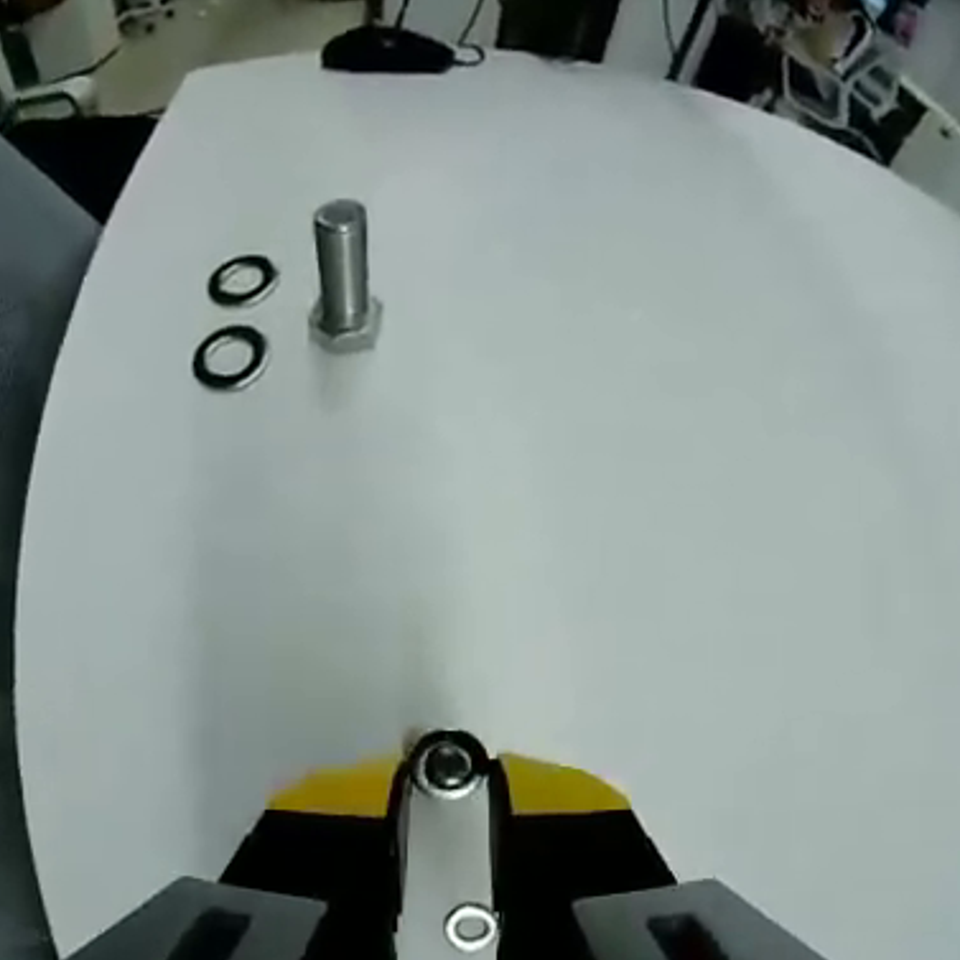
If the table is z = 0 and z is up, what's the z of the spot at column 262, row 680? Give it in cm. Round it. 0
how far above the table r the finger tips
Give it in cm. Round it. 6
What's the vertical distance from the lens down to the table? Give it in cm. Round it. 19
